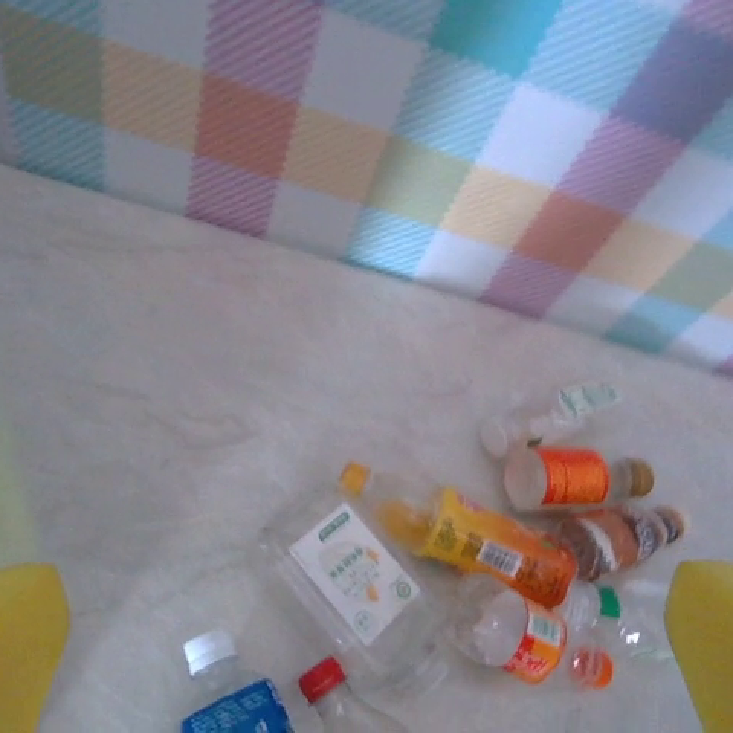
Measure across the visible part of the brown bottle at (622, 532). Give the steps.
Actual span ≈ 5.1 cm
Edges: (613, 507), (634, 564)
Apparent span = √((634 − 613)² + (564 − 507)²) = 61 px
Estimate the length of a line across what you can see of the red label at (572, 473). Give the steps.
Actual span ≈ 4.9 cm
Edges: (572, 449), (572, 503)
Apparent span = 503 − 449 = 54 px
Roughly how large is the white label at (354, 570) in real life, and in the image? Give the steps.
Actual span ≈ 8.5 cm
Edges: (316, 526), (393, 617)
Apparent span = √((393 − 316)² + (617 − 526)²) = 119 px
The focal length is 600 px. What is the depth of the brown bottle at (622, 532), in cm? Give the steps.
Depth = focal length × actual span / apparent span = 600 × 5.1 / 61 = 50.2 cm
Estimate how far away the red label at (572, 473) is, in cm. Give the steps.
Depth = focal length × actual span / apparent span = 600 × 4.9 / 54 = 54.4 cm
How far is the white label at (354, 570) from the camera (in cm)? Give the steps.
Depth = focal length × actual span / apparent span = 600 × 8.5 / 119 = 42.9 cm
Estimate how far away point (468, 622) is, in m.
0.43
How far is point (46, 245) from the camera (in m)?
0.57
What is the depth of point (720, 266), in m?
0.66
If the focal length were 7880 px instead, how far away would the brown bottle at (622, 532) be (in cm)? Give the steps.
Depth = focal length × actual span / apparent span = 7880 × 5.1 / 61 = 658.8 cm
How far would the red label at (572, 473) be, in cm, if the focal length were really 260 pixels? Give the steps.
Depth = focal length × actual span / apparent span = 260 × 4.9 / 54 = 23.6 cm
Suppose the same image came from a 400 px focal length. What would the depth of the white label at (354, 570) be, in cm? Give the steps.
Depth = focal length × actual span / apparent span = 400 × 8.5 / 119 = 28.6 cm
